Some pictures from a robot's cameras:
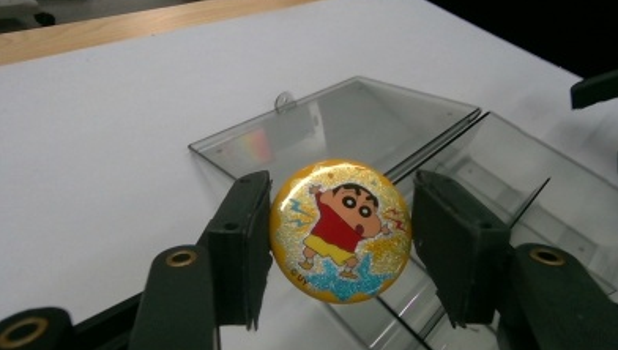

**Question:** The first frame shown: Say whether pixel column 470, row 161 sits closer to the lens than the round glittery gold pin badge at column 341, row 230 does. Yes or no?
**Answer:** No.

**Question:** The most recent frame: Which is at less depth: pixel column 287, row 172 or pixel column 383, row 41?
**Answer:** Pixel column 287, row 172.

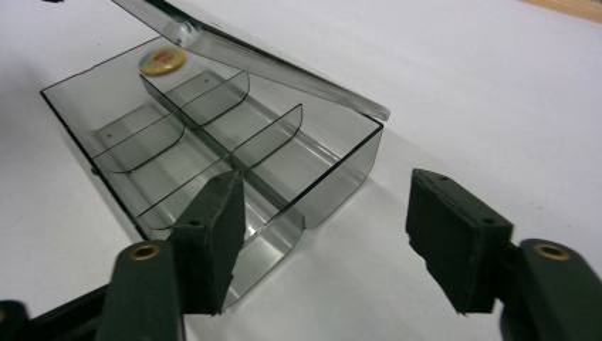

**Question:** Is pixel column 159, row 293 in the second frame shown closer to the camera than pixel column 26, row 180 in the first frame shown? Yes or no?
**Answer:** Yes.

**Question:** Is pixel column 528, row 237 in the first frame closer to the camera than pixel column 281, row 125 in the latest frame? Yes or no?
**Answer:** No.

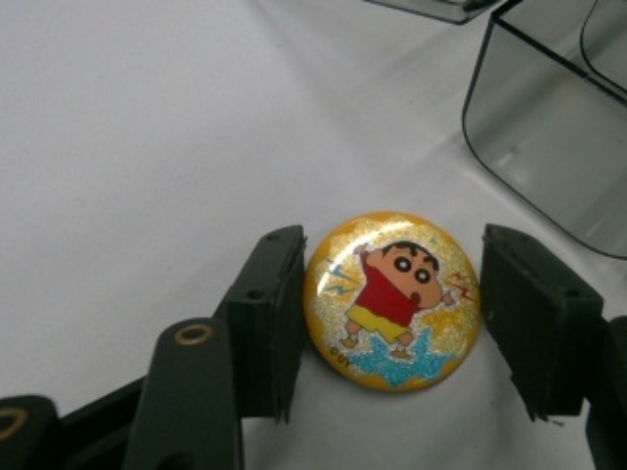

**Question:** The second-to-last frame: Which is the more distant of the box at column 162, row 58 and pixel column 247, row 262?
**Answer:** The box at column 162, row 58.

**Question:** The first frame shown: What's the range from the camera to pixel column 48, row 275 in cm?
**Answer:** About 17.1 centimeters.

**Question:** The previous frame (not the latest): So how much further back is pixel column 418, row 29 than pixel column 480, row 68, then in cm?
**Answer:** About 4.4 centimeters.

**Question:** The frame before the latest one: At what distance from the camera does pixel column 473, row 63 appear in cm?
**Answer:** About 26.0 centimeters.

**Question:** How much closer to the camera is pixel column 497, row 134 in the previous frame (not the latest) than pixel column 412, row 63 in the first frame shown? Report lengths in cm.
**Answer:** 17.0 centimeters.

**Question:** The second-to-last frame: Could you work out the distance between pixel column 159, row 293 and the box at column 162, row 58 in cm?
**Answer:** About 28.7 centimeters.

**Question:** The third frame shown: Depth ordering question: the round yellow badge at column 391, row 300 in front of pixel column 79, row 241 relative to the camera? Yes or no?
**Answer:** Yes.

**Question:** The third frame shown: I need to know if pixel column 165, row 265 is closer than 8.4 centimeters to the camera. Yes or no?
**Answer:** No.

